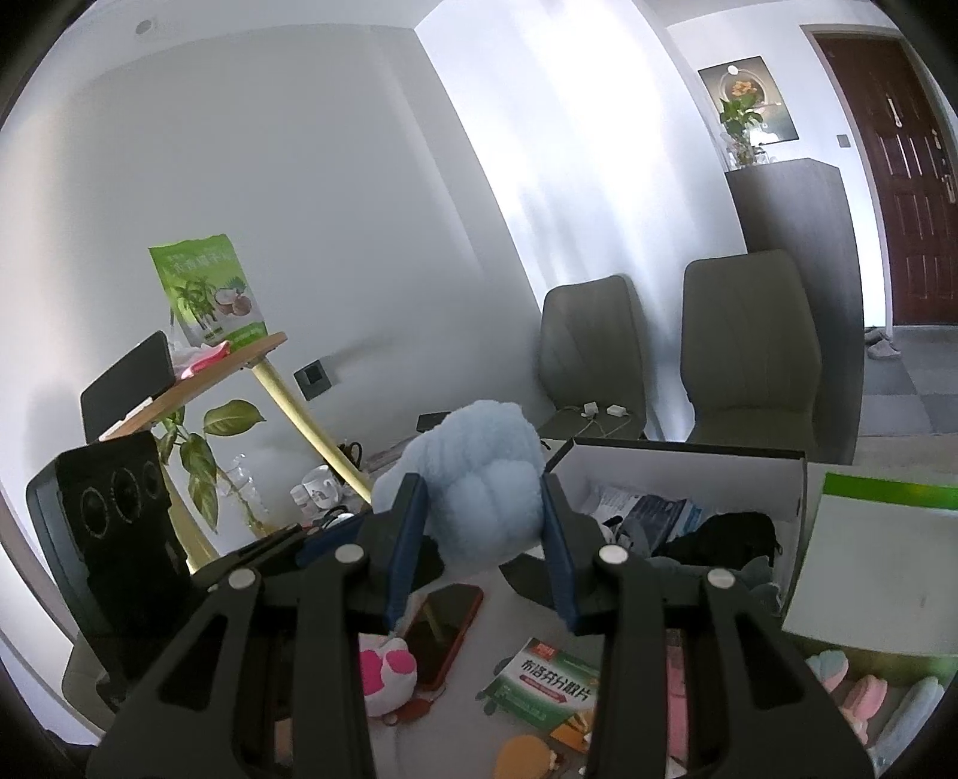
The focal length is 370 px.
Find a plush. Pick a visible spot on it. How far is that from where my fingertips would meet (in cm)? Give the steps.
Where the fingertips would meet: pixel (482, 490), depth ≈ 12.9 cm
Plush: pixel (479, 468), depth ≈ 11.8 cm
Ahead = object depth − fingertip depth = 11.8 − 12.9 = -1.1 cm
Right of the fingertips ≈ -0.1 cm
Down from the fingertips ≈ -1.1 cm
Total distance = √(ahead² + right² + down²) = √((-1.1)² + (-0.1)² + (-1.1)²) = 1.6 cm
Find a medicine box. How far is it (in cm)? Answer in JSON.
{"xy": [545, 684], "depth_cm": 26.5}
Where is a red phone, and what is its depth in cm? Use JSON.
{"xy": [443, 628], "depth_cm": 38.8}
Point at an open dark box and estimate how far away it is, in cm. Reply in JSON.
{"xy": [688, 450], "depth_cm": 37.4}
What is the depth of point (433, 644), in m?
0.369
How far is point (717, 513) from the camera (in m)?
0.371
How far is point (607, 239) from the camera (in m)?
1.167
